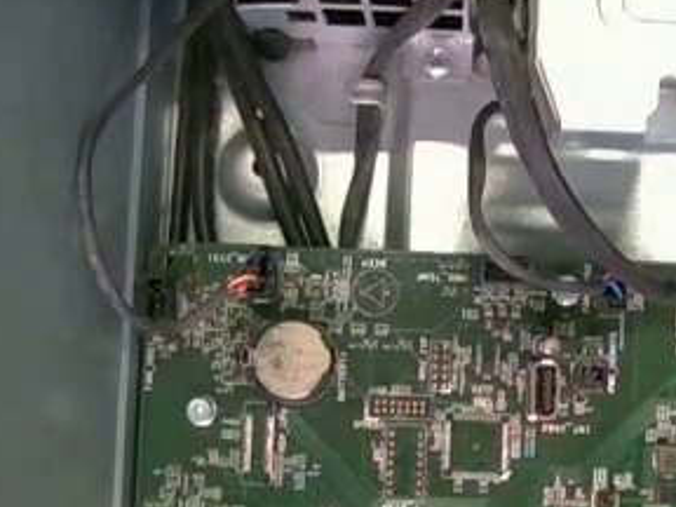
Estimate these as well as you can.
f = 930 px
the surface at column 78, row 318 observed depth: 22.0 centimetres
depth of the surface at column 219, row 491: 24.4 centimetres
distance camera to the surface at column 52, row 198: 20.7 centimetres
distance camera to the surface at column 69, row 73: 21.6 centimetres
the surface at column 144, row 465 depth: 24.8 centimetres
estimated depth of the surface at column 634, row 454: 23.4 centimetres
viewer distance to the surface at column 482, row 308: 24.5 centimetres
